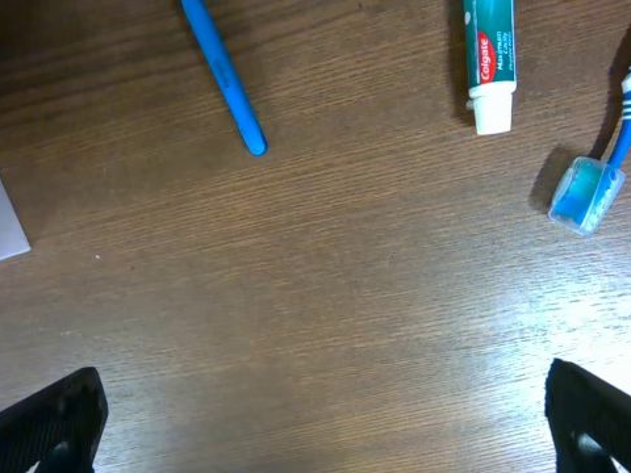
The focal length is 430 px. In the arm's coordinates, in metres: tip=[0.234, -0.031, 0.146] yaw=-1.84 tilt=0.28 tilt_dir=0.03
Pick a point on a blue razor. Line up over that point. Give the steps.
Blue razor: pixel (221, 72)
Where the gripper would land: (333, 252)
Gap right in the image ≈ -0.060 m
Gap up in the image ≈ 0.098 m
Image right, in the arm's axes = (cos(yaw), sin(yaw)) = (cos(-1.84), sin(-1.84)) = (-0.266, -0.964)
Image up, in the arm's axes = (-sin(yaw), cos(yaw)) = (0.964, -0.266)
Move = gap right · image right + gap up · image up = -0.060 · (-0.266, -0.964) + 0.098 · (0.964, -0.266) = (0.110, 0.032) m
New position = tip + move = (0.234, -0.031) + (0.110, 0.032) = (0.344, 0.001) m
Length of the move = √(0.110² + 0.032²) = 0.115 m
Already lined up (within 0.02 m)? 0.115 ≥ 0.02, so no
